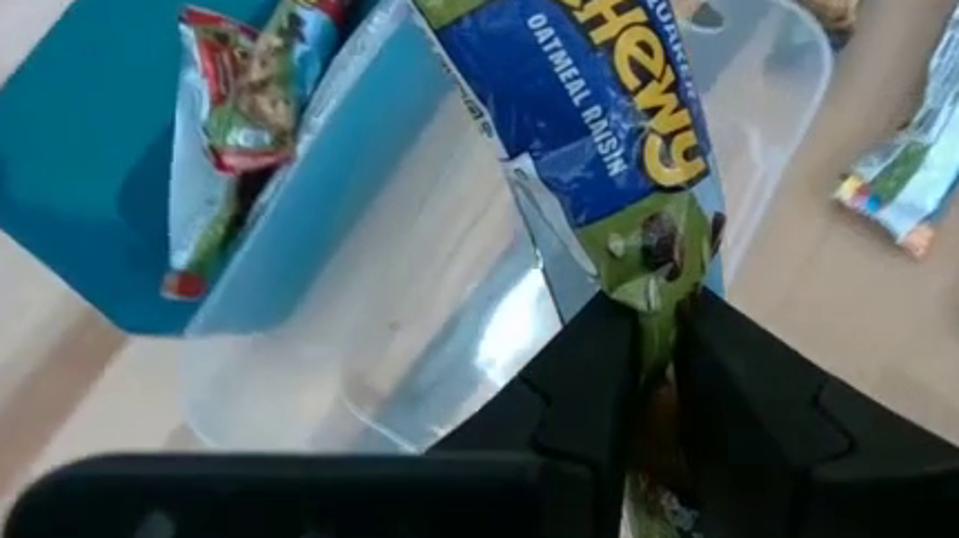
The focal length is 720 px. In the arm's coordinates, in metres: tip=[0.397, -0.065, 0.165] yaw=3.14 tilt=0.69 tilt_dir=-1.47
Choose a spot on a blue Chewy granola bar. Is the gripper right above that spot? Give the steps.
Blue Chewy granola bar: at (568, 101)
Going straight down, the gripper lands at: (660, 395)
Error right in the image ≈ -0.010 m
Error up in the image ≈ 0.025 m
Image right, in the arm's axes = (cos(yaw), sin(yaw)) = (cos(3.14), sin(3.14)) = (-1.000, 0.002)
Image up, in the arm's axes = (-sin(yaw), cos(yaw)) = (-0.002, -1.000)
Move = error right * image right + error up * image up = -0.010 * (-1.000, 0.002) + 0.025 * (-0.002, -1.000) = (0.010, -0.025) m
New position = tip + move = (0.397, -0.065) + (0.010, -0.025) = (0.407, -0.090) m
Distance to move = sqrt(0.010^2 + (-0.025)^2) = 0.027 m
Lined up (within 0.02 m)? 0.027 >= 0.02, so no
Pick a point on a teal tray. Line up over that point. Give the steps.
Teal tray: at (85, 178)
Going straight down, the gripper lands at: (660, 395)
Error right in the image ≈ -0.241 m
Error up in the image ≈ 0.090 m
Image right, in the arm's axes = (cos(yaw), sin(yaw)) = (cos(3.14), sin(3.14)) = (-1.000, 0.002)
Image up, in the arm's axes = (-sin(yaw), cos(yaw)) = (-0.002, -1.000)
Move = error right * image right + error up * image up = -0.241 * (-1.000, 0.002) + 0.090 * (-0.002, -1.000) = (0.241, -0.090) m
New position = tip + move = (0.397, -0.065) + (0.241, -0.090) = (0.638, -0.155) m
Distance to move = sqrt(0.241^2 + (-0.090)^2) = 0.257 m
Lined up already (within 0.02 m)? 0.257 >= 0.02, so no
